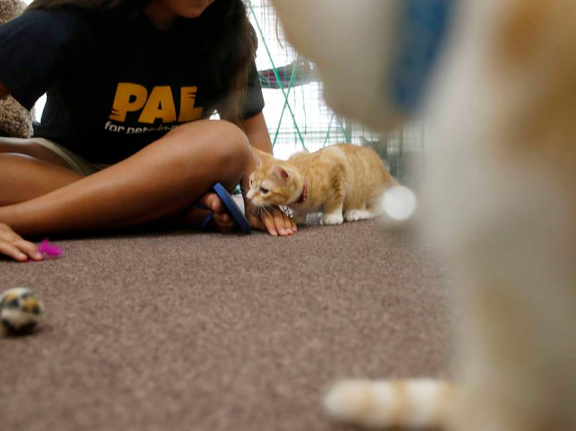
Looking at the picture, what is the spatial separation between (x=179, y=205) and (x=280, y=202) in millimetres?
285

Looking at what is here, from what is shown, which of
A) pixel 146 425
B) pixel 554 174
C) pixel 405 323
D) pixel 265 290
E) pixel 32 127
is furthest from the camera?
pixel 32 127

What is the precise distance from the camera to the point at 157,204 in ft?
3.71

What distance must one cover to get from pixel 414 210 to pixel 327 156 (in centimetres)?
120

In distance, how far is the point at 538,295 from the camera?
248 mm

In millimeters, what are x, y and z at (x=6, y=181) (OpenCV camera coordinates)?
(-575, -70, 1104)

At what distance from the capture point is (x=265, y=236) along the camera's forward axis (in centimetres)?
116

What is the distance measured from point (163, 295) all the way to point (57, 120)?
0.74 metres

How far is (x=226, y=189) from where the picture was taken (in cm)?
124

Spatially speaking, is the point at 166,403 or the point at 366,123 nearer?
the point at 366,123

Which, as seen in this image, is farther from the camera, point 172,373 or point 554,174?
point 172,373

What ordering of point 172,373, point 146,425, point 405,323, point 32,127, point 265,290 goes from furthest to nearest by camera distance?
point 32,127 → point 265,290 → point 405,323 → point 172,373 → point 146,425

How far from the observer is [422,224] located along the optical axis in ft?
0.87

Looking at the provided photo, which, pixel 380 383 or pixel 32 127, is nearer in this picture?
pixel 380 383

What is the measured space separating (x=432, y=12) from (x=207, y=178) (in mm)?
930

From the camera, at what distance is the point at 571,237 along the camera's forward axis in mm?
239

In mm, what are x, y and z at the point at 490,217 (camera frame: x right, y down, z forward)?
(92, 1, 243)

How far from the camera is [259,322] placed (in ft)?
1.81

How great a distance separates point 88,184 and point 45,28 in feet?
0.97

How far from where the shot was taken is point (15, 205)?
1.07 metres

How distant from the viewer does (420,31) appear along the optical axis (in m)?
0.24

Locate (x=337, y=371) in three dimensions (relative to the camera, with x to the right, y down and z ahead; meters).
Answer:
(0.04, 0.12, 0.43)

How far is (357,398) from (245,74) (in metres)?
1.04
